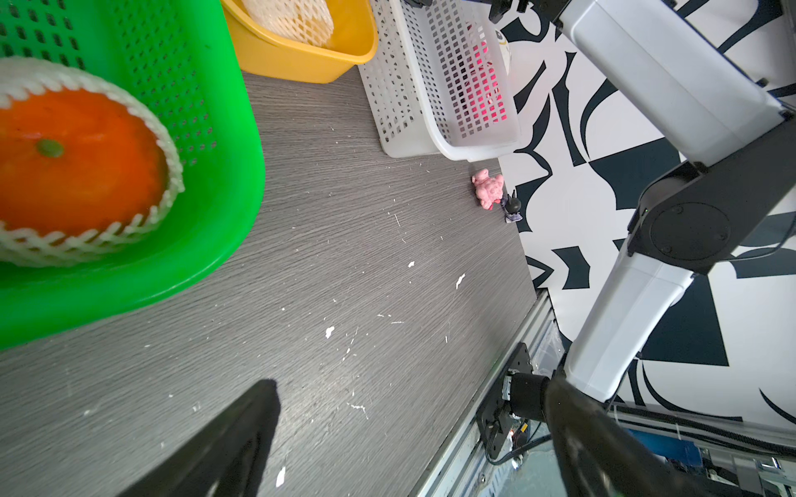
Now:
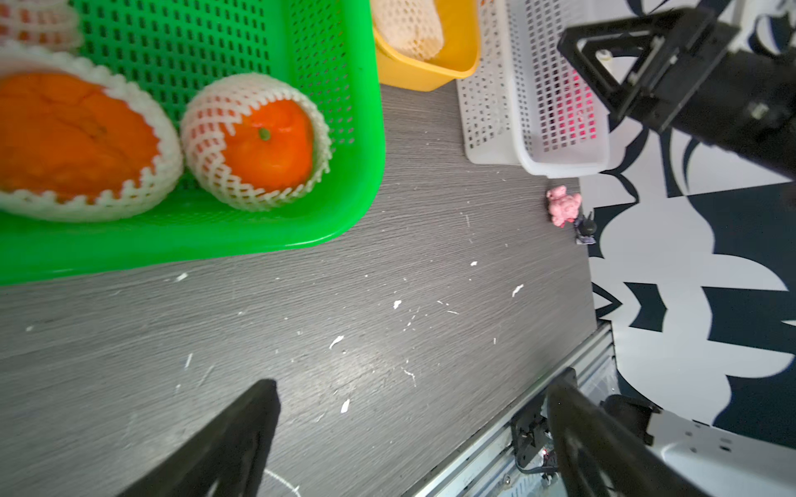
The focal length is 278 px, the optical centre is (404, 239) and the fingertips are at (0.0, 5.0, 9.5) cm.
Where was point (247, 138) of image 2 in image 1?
[9, 157]
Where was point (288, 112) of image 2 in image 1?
[92, 111]
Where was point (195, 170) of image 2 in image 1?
out of view
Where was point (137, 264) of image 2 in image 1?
out of view
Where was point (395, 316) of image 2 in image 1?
[329, 347]
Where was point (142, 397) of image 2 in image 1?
out of view
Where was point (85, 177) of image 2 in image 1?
out of view
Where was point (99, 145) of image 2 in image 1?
out of view
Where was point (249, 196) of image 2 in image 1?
[39, 247]
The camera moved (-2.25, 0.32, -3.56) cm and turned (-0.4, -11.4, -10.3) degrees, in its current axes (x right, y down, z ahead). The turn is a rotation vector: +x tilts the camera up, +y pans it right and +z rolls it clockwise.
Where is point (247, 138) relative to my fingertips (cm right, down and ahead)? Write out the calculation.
Match in image 1: (9, 157)
Lens distortion: small
Without the rotation = (9, 157) rotated by (0.4, 11.4, 10.3) degrees = (155, 121)
Disparity in x = 155 − 247 = -92 px
Pixels from centre = 155 − 404 = -249 px
Depth = (focal length × move right − pixels from centre × move ahead) ÷ disparity = (278 × (-2.25) − (-249) × (-3.56)) ÷ (-92) = (-625.5 − 886.44) ÷ (-92) = -1511.94 ÷ (-92) = 16.4 cm
Right of the camera ≈ -9.3 cm
Down from the camera ≈ -5.6 cm
From the fingertips = (right, down, depth) − fingertips = (-9.3, -5.6, 16.4) − (0.0, 5.0, 9.5) = (-9.3, -10.6, 6.9) cm
Between the fingers? no
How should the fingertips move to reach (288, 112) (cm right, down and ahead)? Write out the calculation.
Match in image 1: (92, 111)
Lens distortion: small
Without the rotation = (92, 111) rotated by (0.4, 11.4, 10.3) degrees = (216, 89)
Disparity in x = 216 − 288 = -72 px
Pixels from centre = 216 − 404 = -188 px
Depth = (focal length × move right − pixels from centre × move ahead) ÷ disparity = (278 × (-2.25) − (-188) × (-3.56)) ÷ (-72) = (-625.5 − 669.28) ÷ (-72) = -1294.78 ÷ (-72) = 18.0 cm
Right of the camera ≈ -7.6 cm
Down from the camera ≈ -7.8 cm
From the fingertips = (right, down, depth) − fingertips = (-7.6, -7.8, 18.0) − (0.0, 5.0, 9.5) = (-7.6, -12.8, 8.5) cm
Between the fingers? no
